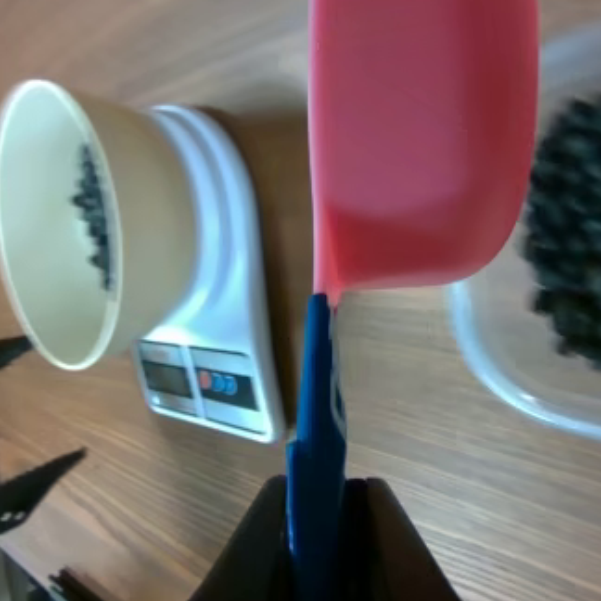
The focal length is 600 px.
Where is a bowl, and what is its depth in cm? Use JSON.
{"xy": [84, 314], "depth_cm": 41.0}
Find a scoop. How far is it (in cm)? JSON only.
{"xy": [421, 17], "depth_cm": 10.3}
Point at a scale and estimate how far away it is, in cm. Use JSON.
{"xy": [203, 358], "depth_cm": 40.5}
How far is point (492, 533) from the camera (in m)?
0.296
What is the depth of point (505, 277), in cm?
21.4
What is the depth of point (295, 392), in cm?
37.9
